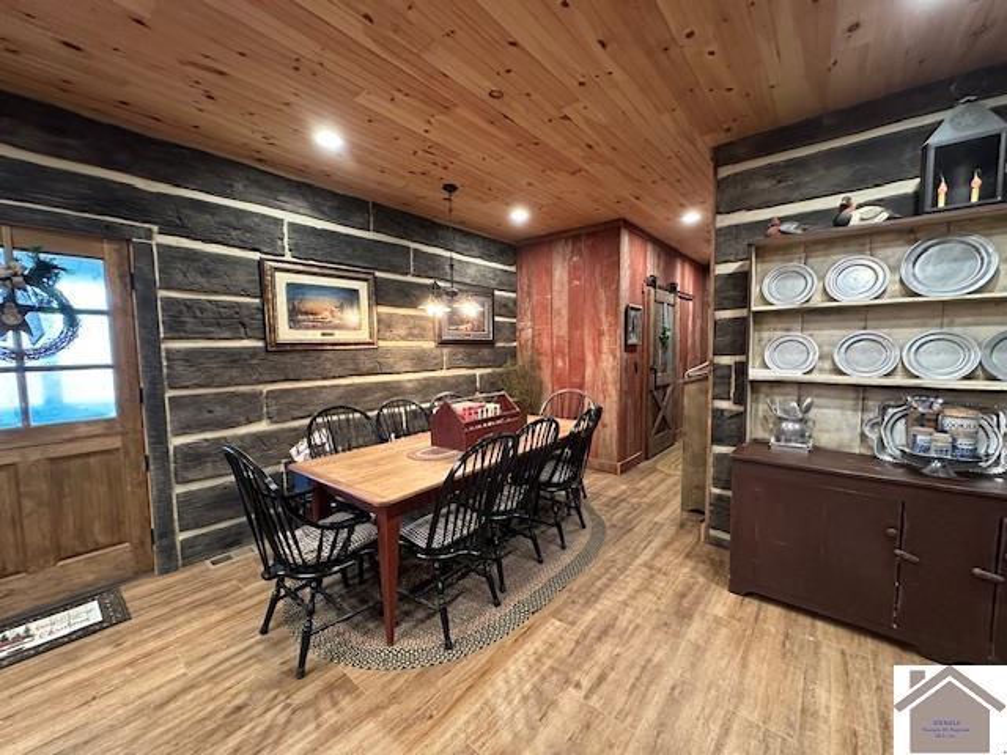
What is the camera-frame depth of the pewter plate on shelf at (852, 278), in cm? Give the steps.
Opposite edges: (823, 278), (890, 278)
Actual span across the line of sight ≈ 36.8 cm
Apparent span = 890 - 823 = 67 px
Focal length ≈ 410 px
Depth = focal length * actual span / apparent span = 410 * 36.8 / 67 = 225.2 cm
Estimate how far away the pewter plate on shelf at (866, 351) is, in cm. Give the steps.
Opposite edges: (832, 355), (900, 355)
Actual span across the line of sight ≈ 37.3 cm
Apparent span = 900 - 832 = 68 px
Depth = focal length * actual span / apparent span = 410 * 37.3 / 68 = 224.9 cm
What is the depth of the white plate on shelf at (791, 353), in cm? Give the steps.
Opposite edges: (763, 353), (819, 353)
Actual span across the line of sight ≈ 34.1 cm
Apparent span = 819 - 763 = 56 px
Depth = focal length * actual span / apparent span = 410 * 34.1 / 56 = 249.7 cm
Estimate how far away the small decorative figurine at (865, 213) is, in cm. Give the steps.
Opposite edges: (832, 224), (898, 216)
Actual span across the line of sight ≈ 35.5 cm
Apparent span = sqrt((898 - 832)^2 + (224 - 216)^2) = 66 px
Depth = focal length * actual span / apparent span = 410 * 35.5 / 66 = 220.5 cm
